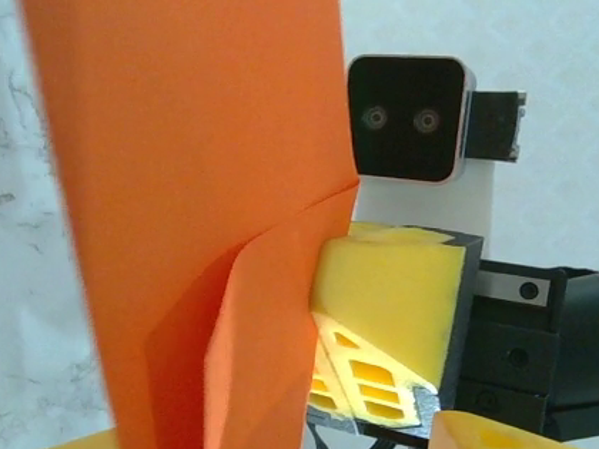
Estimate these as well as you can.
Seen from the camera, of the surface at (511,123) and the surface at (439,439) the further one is the surface at (511,123).
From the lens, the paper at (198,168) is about 7.3 cm away.
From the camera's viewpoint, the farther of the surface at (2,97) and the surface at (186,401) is the surface at (2,97).
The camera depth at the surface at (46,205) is 30.9 cm.
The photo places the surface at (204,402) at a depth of 7.3 cm.
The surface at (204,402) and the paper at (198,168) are 3.1 cm apart.
